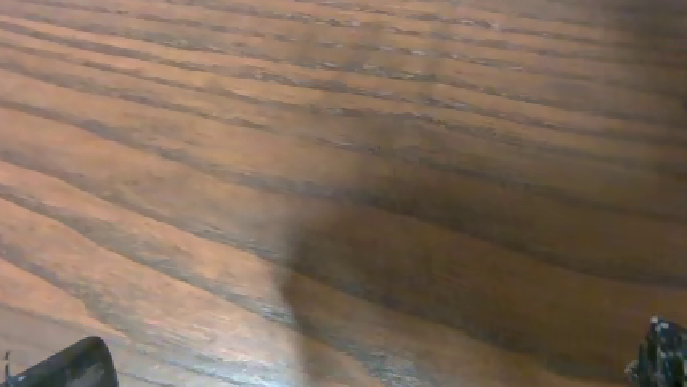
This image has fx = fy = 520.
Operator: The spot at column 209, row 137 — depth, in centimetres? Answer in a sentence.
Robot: The distance between the lens and the spot at column 209, row 137 is 16.2cm.
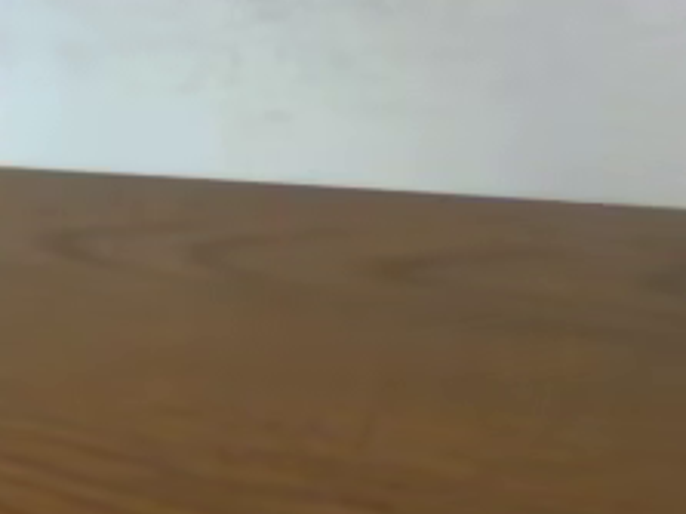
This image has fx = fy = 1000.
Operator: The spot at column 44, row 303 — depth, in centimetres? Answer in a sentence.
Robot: The distance between the lens and the spot at column 44, row 303 is 50.4cm.
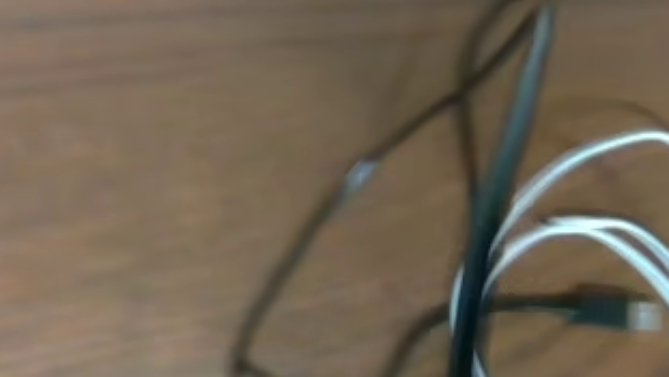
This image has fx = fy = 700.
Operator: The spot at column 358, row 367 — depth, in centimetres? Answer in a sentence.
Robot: The distance between the lens and the spot at column 358, row 367 is 29.4cm.
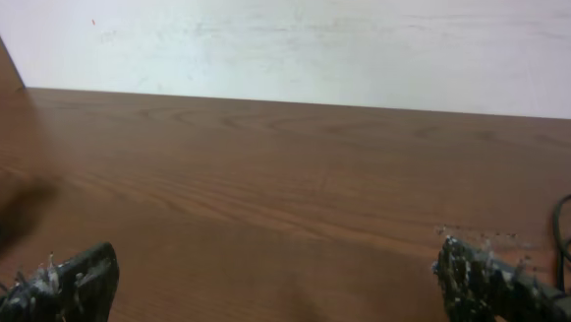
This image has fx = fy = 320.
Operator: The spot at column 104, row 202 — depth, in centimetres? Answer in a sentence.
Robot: The distance between the lens and the spot at column 104, row 202 is 39.5cm.
